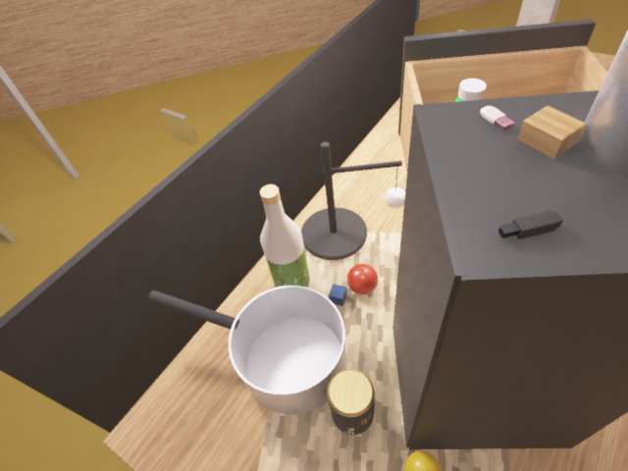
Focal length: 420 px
### The surface at (406, 287) and the cube located at (338, 294): which of them is farther from the lens?
[1] the cube located at (338, 294)
[2] the surface at (406, 287)
1

### The USB stick located at (497, 118) and the pot located at (280, 344): which of them is farther from the lens?
[1] the pot
[2] the USB stick
1

### The surface at (8, 269) and the plug located at (532, 225): which of them is farther from the lens?
[1] the plug located at (532, 225)
[2] the surface at (8, 269)
2

